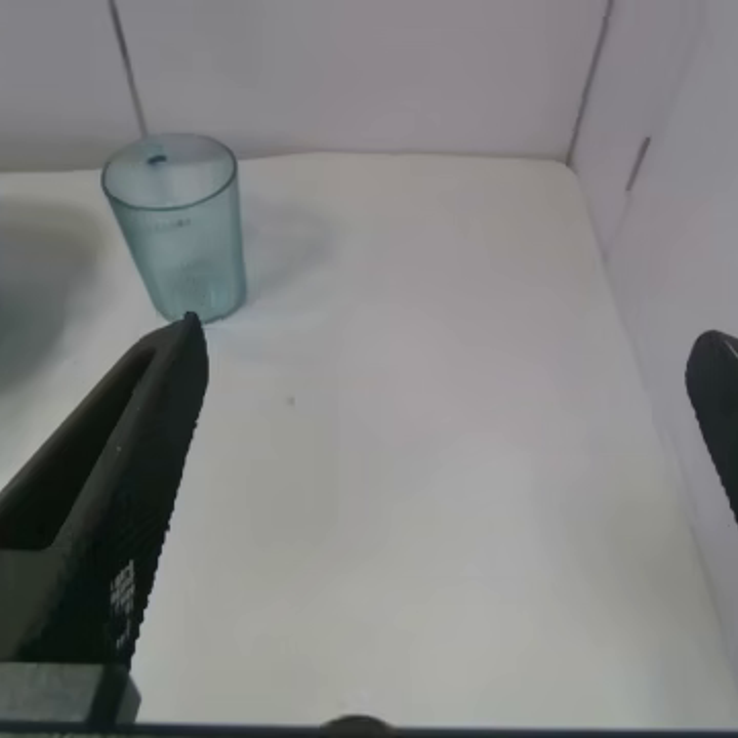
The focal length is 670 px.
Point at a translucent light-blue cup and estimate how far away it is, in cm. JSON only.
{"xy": [171, 173], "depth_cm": 46.7}
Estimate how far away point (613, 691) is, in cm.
33.7
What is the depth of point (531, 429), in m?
0.437
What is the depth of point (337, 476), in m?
0.409
